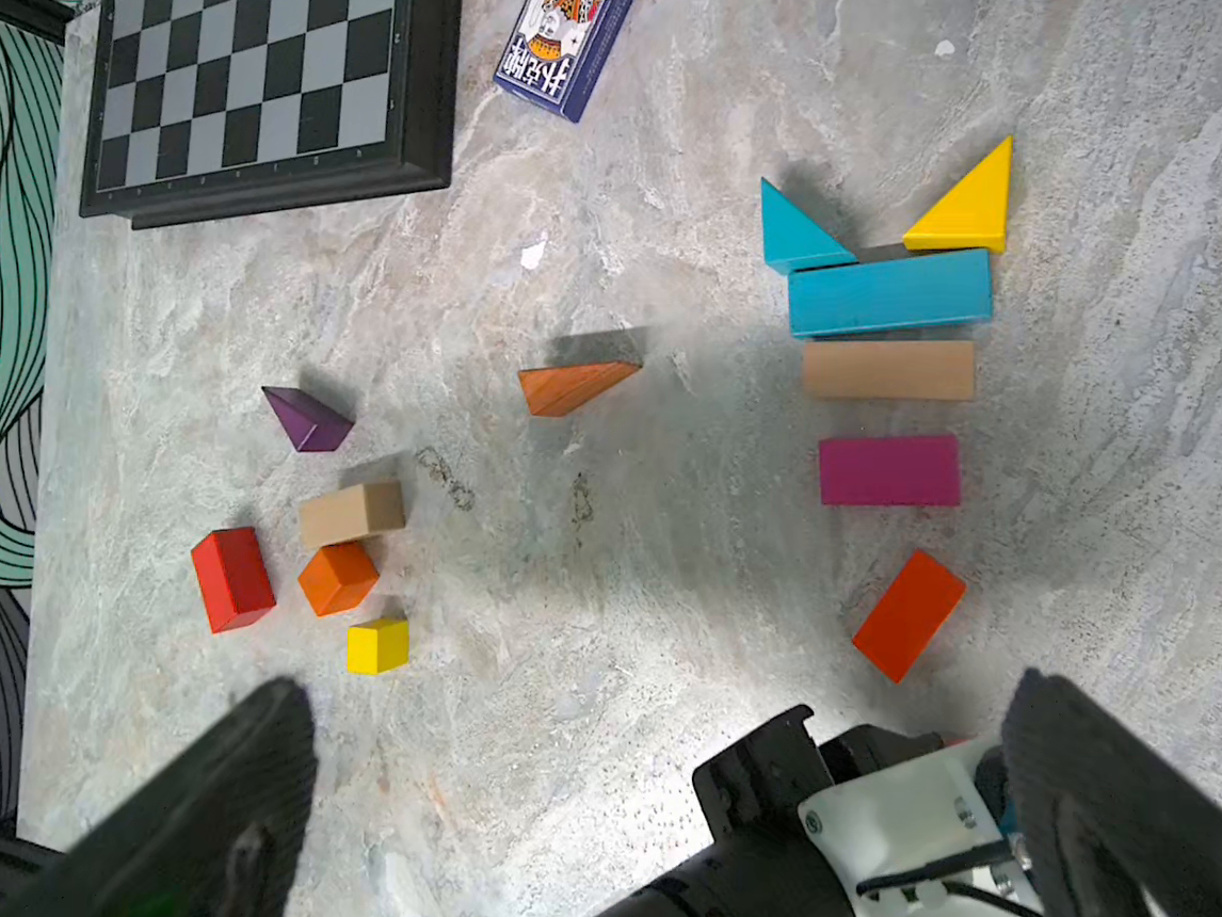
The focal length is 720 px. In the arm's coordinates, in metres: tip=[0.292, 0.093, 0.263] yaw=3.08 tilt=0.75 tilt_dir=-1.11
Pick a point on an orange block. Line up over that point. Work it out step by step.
Orange block: pixel (921, 600)
Spot straight below the gripper: (897, 581)
Error right in the image ≈ 0.010 m
Error up in the image ≈ -0.006 m
Image right, in the arm's axes = (cos(yaw), sin(yaw)) = (cos(3.08), sin(3.08)) = (-0.998, 0.062)
Image up, in the arm's axes = (-sin(yaw), cos(yaw)) = (-0.062, -0.998)
Move = error right · image right + error up · image up = 0.010 · (-0.998, 0.062) + (-0.006) · (-0.062, -0.998) = (-0.010, 0.007) m
Goal = tip + move = (0.292, 0.093) + (-0.010, 0.007) = (0.282, 0.100) m
Distance to move = √((-0.010)² + 0.007²) = 0.012 m
Lined up before moving (within 0.02 m)? 0.012 < 0.02, so yes
